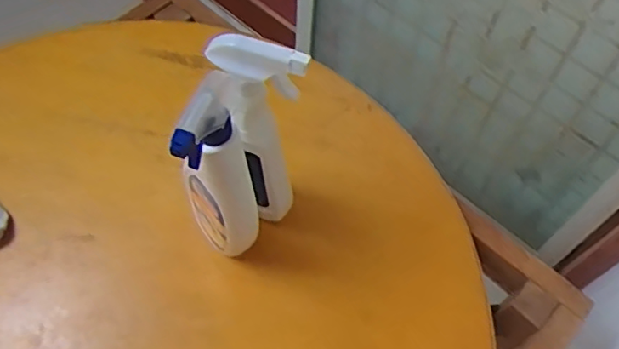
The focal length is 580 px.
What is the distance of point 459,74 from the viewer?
1273mm

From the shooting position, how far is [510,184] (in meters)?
1.401

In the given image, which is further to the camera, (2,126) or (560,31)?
(560,31)

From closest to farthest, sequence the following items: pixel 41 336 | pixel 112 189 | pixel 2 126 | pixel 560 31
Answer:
pixel 41 336 → pixel 112 189 → pixel 2 126 → pixel 560 31

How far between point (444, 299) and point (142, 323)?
1.087 ft

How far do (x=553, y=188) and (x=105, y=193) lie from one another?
38.47 inches

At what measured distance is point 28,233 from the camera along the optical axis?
705 millimetres

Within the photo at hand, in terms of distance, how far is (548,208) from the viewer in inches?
52.42

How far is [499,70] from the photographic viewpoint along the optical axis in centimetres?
120.3

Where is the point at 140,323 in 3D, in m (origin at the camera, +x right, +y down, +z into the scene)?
(-0.185, 0.163, 0.634)

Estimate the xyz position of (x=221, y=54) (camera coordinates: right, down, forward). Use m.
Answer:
(-0.078, -0.106, 0.514)

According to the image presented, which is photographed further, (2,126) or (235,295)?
(2,126)

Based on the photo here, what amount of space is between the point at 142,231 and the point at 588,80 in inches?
31.54

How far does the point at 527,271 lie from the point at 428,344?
19.2 cm

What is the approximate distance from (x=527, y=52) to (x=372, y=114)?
0.458 metres

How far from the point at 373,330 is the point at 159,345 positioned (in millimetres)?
232

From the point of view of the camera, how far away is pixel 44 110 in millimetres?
841

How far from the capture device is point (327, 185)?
763mm

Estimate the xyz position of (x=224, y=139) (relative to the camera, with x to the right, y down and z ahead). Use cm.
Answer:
(-7.3, -3.0, 49.9)

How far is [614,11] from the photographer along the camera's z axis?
91.8 cm

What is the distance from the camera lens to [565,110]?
1.130m

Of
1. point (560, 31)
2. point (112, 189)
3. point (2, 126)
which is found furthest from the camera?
point (560, 31)

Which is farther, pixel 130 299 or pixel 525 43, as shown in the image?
pixel 525 43
